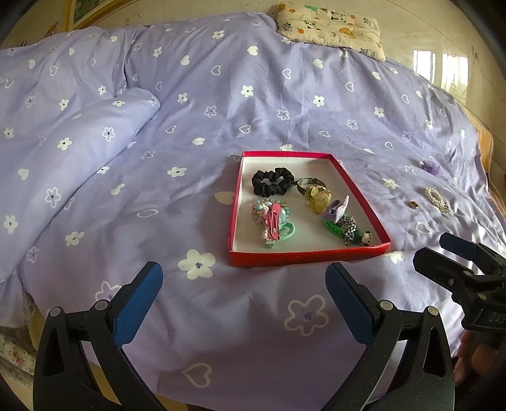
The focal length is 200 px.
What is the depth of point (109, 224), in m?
0.270
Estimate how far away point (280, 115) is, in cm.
56.9
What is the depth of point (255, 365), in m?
0.127
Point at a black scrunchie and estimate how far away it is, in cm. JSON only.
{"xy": [262, 189], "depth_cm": 33.2}
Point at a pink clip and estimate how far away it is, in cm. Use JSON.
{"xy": [274, 213], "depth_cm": 25.7}
